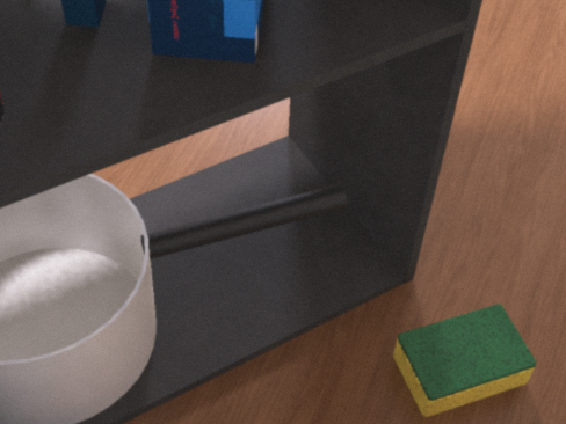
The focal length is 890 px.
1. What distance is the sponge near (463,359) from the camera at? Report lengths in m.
0.769 meters
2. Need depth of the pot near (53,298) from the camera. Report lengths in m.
0.824 meters
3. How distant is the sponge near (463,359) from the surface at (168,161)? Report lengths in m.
0.385 meters
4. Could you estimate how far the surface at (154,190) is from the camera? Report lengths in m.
0.918 meters
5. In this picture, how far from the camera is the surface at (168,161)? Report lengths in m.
0.959 meters
